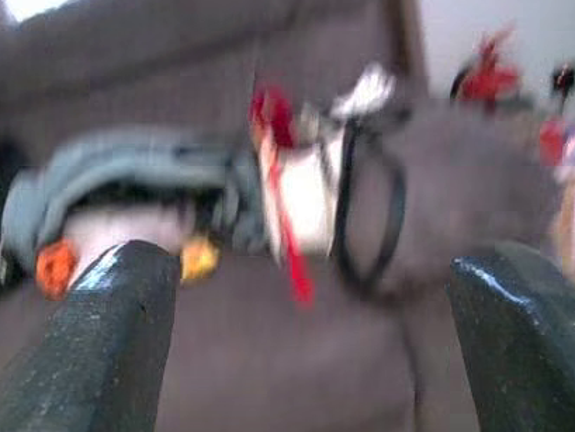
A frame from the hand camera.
[request] what depth is the dark brown sofa seen at (284, 360) at
No need to be exact.
[reply] Approximately 796 mm.
[request] how far away is the point at (343, 223) from the camera in this shot
No need to be exact.
[reply] The point at (343, 223) sits about 865 mm away.
[request] What's the z-distance of the point at (203, 220) from the camera? No need to be exact.
[reply] Roughly 992 mm from the viewpoint.
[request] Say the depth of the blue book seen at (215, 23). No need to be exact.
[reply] The camera can't see the blue book from here.
